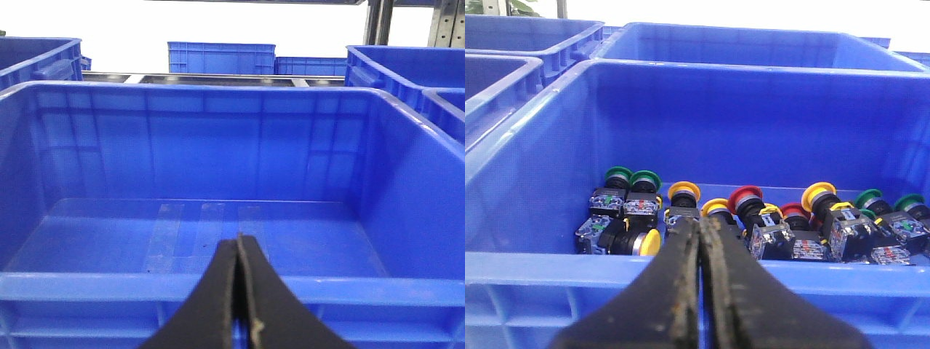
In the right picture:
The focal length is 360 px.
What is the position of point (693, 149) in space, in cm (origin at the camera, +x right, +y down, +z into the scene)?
(-0.5, -1.3, 45.4)

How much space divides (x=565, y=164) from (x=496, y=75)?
16.7 cm

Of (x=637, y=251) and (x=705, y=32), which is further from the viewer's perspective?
(x=705, y=32)

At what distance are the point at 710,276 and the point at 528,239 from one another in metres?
0.207

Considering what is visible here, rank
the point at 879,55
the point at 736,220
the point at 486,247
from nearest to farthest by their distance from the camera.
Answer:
the point at 486,247
the point at 736,220
the point at 879,55

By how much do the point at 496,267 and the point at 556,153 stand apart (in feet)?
0.586

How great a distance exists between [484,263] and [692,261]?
93mm

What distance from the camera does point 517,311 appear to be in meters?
0.147

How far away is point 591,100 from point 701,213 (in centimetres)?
17.5

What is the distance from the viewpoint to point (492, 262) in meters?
0.135

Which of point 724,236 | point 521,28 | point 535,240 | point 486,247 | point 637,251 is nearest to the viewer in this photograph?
point 724,236

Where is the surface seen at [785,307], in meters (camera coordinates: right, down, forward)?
(0.016, 0.026, 0.064)

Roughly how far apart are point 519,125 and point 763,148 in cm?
29.3

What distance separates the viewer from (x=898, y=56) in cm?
52.0

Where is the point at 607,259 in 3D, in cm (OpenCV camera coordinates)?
(-3.5, 3.8, 14.0)

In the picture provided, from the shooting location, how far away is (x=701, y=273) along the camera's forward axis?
10.8 cm

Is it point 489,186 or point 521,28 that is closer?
point 489,186

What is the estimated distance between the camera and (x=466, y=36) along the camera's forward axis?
0.681 m

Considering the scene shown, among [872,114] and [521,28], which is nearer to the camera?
[872,114]

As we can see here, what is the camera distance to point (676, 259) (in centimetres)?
8.5

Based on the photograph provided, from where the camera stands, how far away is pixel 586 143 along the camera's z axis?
379mm

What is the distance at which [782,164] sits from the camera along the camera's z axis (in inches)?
18.34

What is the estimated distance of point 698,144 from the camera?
0.450 m
